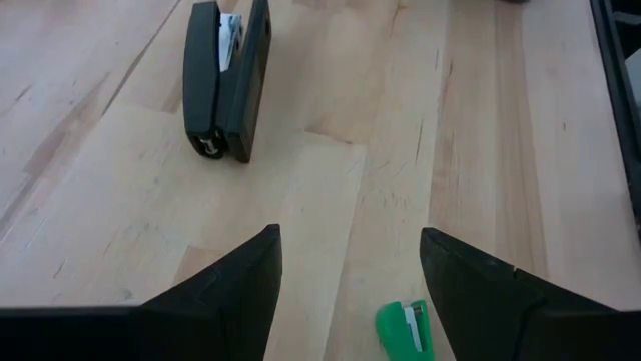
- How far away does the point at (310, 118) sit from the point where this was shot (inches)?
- About 9.0 inches.
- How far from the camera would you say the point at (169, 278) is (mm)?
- 176 millimeters, roughly.
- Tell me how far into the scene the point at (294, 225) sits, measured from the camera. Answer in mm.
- That's 196 millimeters.
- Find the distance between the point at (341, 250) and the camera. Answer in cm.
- It's 19.2 centimeters away.
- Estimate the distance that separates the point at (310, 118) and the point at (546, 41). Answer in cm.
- I'd say 23.4 centimeters.
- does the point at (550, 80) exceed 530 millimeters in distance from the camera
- Nope
